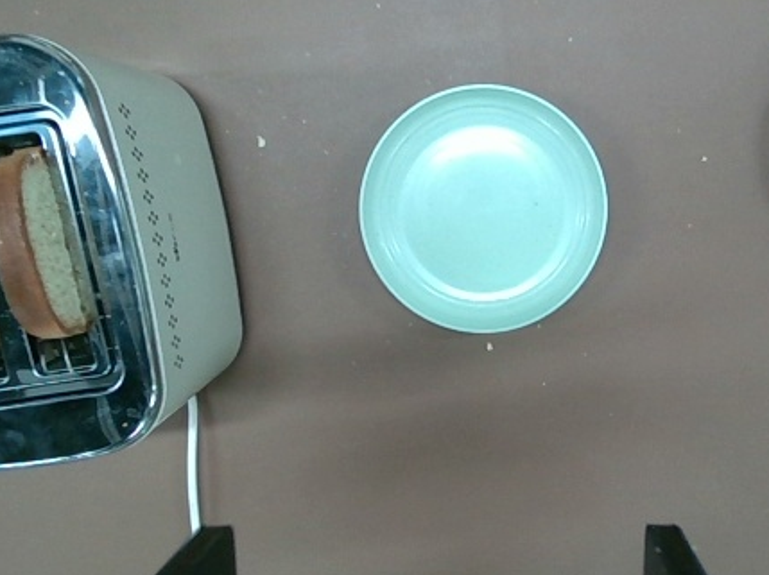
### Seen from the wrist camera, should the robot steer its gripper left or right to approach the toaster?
left

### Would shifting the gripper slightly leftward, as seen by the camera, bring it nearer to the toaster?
yes

